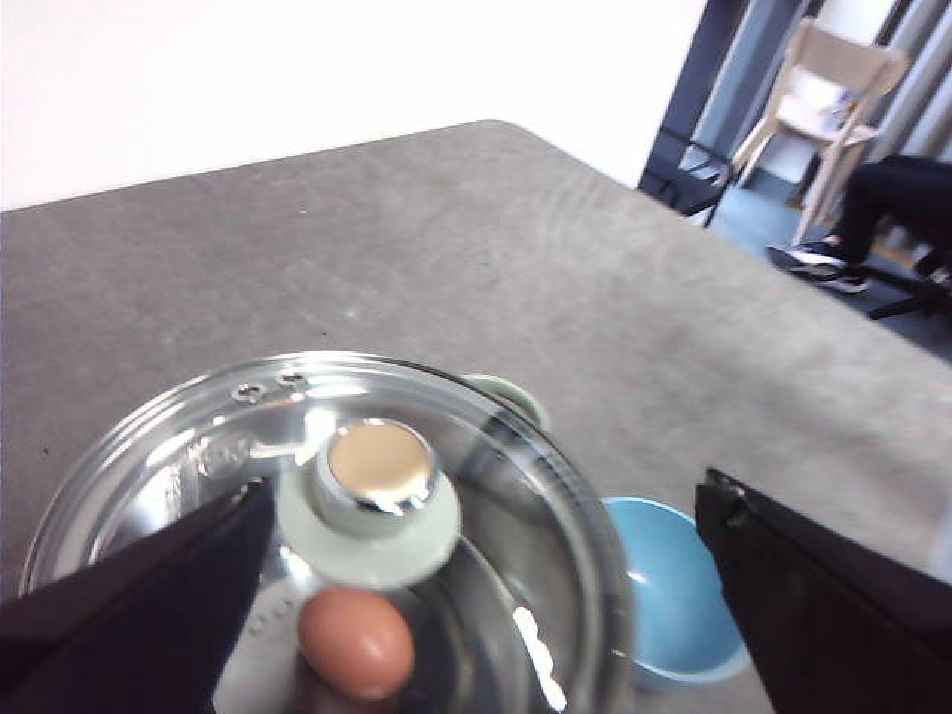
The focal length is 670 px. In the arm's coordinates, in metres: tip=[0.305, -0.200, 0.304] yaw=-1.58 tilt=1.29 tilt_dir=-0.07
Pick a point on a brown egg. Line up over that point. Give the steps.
Brown egg: pixel (354, 638)
Where the gripper would land: below the picture
Error right in the picture ≈ -0.023 m
Error up in the picture ≈ 0.093 m
Picture right, in the arm's axes = (cos(yaw), sin(yaw)) = (cos(-1.58), sin(-1.58)) = (-0.009, -1.000)
Picture up, in the arm's axes = (-sin(yaw), cos(yaw)) = (1.000, -0.009)
Move = error right · picture right + error up · picture up = -0.023 · (-0.009, -1.000) + 0.093 · (1.000, -0.009) = (0.093, 0.022) m
Goal = tip + move = (0.305, -0.200) + (0.093, 0.022) = (0.398, -0.178) m
Distance to move = √(0.093² + 0.022²) = 0.096 m
Lined up before the move (within 0.02 m)? 0.096 ≥ 0.02, so no
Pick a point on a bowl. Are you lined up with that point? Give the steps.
Bowl: pixel (689, 646)
Where the gripper would land: below the picture
Error right in the picture ≈ 0.028 m
Error up in the picture ≈ -0.026 m, ignoring height (the point only appears above the landing spot because of the viewpoint)
Picture right, in the arm's axes = (cos(yaw), sin(yaw)) = (cos(-1.58), sin(-1.58)) = (-0.009, -1.000)
Picture up, in the arm's axes = (-sin(yaw), cos(yaw)) = (1.000, -0.009)
Move = error right · picture right + error up · picture up = 0.028 · (-0.009, -1.000) + (-0.026) · (1.000, -0.009) = (-0.026, -0.028) m
Goal = tip + move = (0.305, -0.200) + (-0.026, -0.028) = (0.279, -0.228) m
Distance to move = √((-0.026)² + (-0.028)²) = 0.038 m
Lined up (within 0.02 m)? 0.038 ≥ 0.02, so no
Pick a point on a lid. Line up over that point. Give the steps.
Lid: pixel (521, 628)
Where the gripper would land: below the picture
Error right in the picture ≈ 0.058 m
Error up in the picture ≈ 0.110 m
Picture right, in the arm's axes = (cos(yaw), sin(yaw)) = (cos(-1.58), sin(-1.58)) = (-0.009, -1.000)
Picture up, in the arm's axes = (-sin(yaw), cos(yaw)) = (1.000, -0.009)
Move = error right · picture right + error up · picture up = 0.058 · (-0.009, -1.000) + 0.110 · (1.000, -0.009) = (0.109, -0.059) m
Goal = tip + move = (0.305, -0.200) + (0.109, -0.059) = (0.414, -0.259) m
Distance to move = √(0.109² + (-0.059)²) = 0.124 m
Lined up before the move (within 0.02 m)? 0.124 ≥ 0.02, so no
